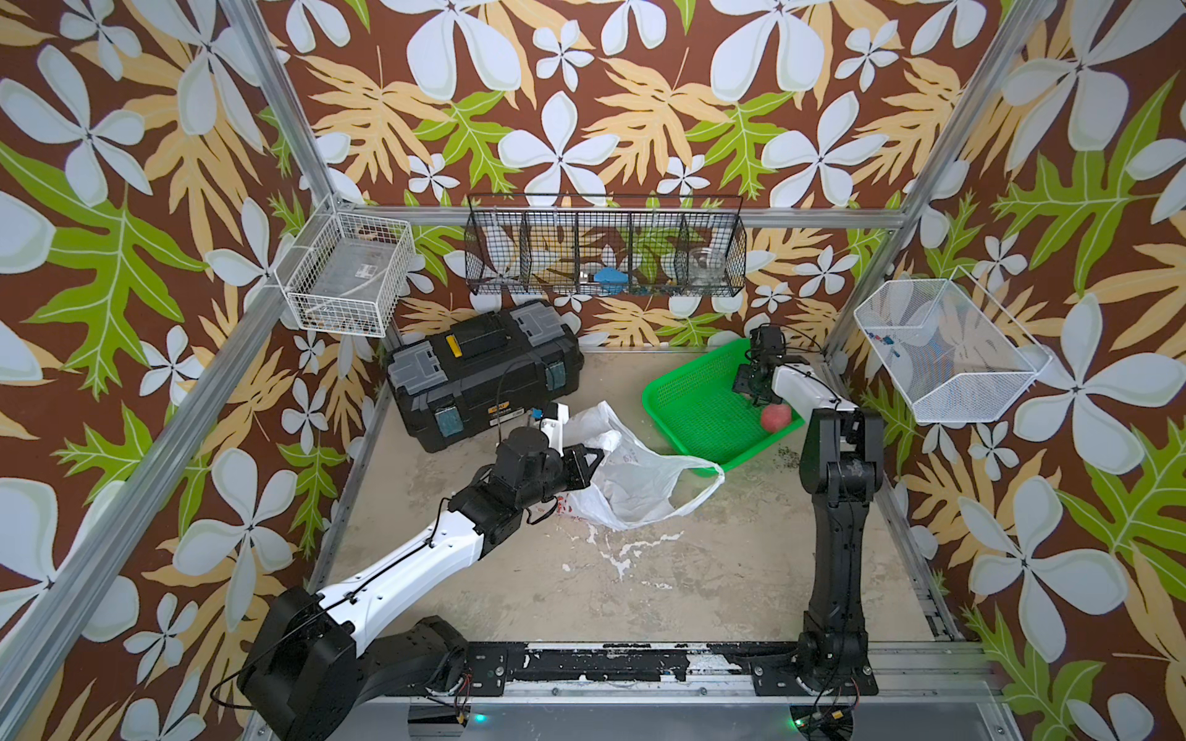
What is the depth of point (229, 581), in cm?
67.7
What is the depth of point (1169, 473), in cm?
51.6
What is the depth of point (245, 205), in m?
0.720
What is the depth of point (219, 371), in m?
0.633
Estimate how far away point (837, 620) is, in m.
0.657
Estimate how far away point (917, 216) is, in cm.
93.7
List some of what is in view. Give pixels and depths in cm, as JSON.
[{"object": "black tool case", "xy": [449, 388], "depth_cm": 92.0}, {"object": "black base rail", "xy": [768, 669], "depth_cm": 75.7}, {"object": "blue object in rear basket", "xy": [611, 280], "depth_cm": 96.1}, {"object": "black wire basket", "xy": [556, 244], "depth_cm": 99.5}]
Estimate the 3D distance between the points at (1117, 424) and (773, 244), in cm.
64.5
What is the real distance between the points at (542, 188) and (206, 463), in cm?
73.4
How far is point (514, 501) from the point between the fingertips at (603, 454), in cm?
22.0
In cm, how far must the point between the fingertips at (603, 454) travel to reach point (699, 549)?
29.7
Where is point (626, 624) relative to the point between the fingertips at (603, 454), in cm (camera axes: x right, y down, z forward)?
4.1, 30.8, 2.2
